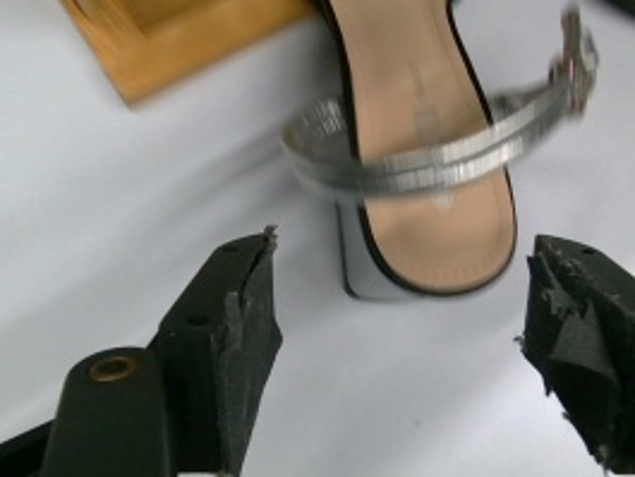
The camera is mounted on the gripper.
Operator: How far from the camera would you say the spot at [633, 300] is?
Robot: 7.4 cm
Operator: Which one is less deep in the scene, the spot at [617, 154] or the spot at [624, 346]?
Robot: the spot at [624, 346]
Operator: Compute the norm of the vector from the spot at [617, 154] to the spot at [624, 346].
Robot: 19.8 cm
Operator: What's the camera depth reading for the spot at [446, 329]?
Robot: 20.8 cm
Operator: Would you say the spot at [176, 264] lies more than 10 cm from where the camera is? (yes/no)
Robot: yes
Operator: Give an estimate of the distance between the spot at [528, 188] and the spot at [176, 264].
Robot: 15.3 cm
